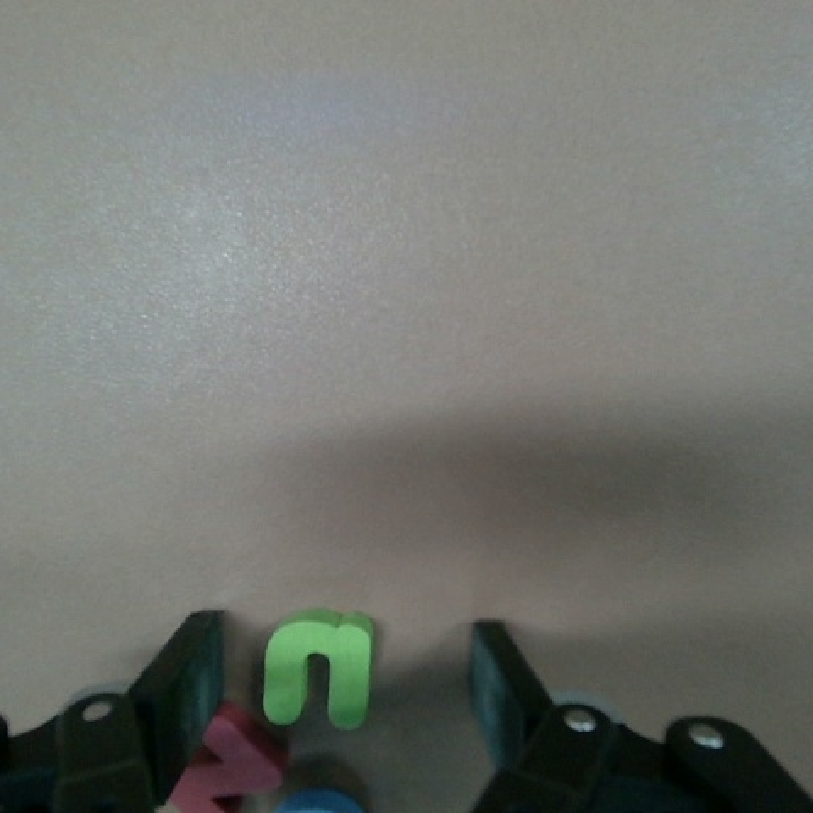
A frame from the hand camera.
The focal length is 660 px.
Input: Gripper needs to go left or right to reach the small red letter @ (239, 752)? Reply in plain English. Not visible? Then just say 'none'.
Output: To bring the tool in line with the small red letter @ (239, 752), nudge it left.
